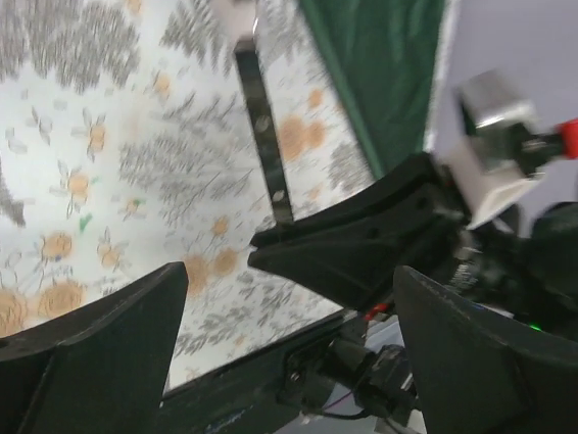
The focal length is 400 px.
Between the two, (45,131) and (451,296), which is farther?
(45,131)

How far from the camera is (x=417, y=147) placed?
2.093ft

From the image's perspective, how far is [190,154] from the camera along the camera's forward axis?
329 millimetres

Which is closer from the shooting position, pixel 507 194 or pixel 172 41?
pixel 507 194

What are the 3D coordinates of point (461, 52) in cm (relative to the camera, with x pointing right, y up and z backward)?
(29.3, 28.0, -68.0)

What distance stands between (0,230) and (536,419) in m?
0.279

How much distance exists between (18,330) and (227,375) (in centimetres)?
22.0

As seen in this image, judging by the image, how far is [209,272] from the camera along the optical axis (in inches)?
14.67

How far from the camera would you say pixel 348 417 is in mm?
538

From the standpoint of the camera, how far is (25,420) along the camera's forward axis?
0.061m

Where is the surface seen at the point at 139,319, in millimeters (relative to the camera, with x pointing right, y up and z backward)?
(-39, -27, -105)

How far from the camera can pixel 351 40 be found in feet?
1.479

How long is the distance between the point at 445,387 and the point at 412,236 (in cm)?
13.2

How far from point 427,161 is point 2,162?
250 mm

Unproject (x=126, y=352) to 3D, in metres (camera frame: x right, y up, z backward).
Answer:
(-0.040, -0.033, -0.096)

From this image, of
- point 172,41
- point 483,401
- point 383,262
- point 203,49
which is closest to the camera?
point 483,401

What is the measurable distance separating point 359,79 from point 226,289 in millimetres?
291

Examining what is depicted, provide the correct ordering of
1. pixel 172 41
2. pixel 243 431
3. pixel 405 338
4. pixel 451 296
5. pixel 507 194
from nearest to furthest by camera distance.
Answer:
pixel 451 296 < pixel 405 338 < pixel 507 194 < pixel 172 41 < pixel 243 431

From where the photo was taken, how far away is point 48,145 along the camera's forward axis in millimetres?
249

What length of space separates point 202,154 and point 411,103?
14.74 inches

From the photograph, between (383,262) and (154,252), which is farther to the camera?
(154,252)

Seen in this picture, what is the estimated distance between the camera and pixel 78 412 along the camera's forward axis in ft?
0.246

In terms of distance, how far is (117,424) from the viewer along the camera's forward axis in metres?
0.092
